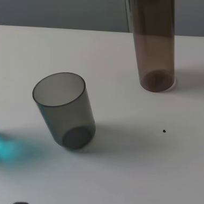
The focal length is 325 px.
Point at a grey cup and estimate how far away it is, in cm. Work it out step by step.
Pixel: (66, 110)
Edges: (51, 75), (87, 144)
Apparent span = √((87 − 51)² + (144 − 75)²) = 78 px
True span ≈ 9.7 cm
Distance = focal length × true span / apparent span = 325 × 9.7 / 78 = 40.4 cm
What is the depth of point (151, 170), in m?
0.387
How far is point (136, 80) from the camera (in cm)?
51.3
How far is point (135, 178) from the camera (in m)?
0.379
